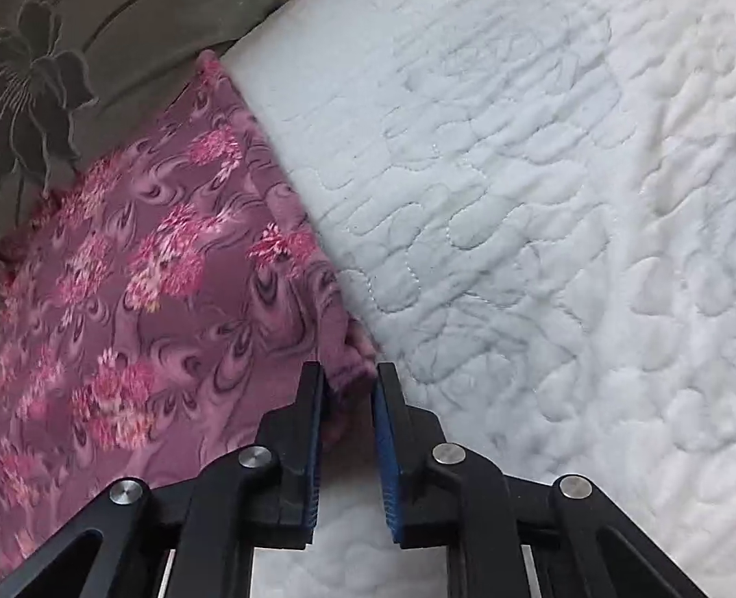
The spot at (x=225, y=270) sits 6 inches from the camera.
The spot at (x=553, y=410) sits 4 inches from the camera.
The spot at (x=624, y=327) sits 4 inches from the camera.
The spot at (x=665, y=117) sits 4 inches from the camera.
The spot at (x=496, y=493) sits 3 inches from the camera.
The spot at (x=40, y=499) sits 7 inches from the camera.
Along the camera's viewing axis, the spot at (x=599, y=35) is 5 inches out.
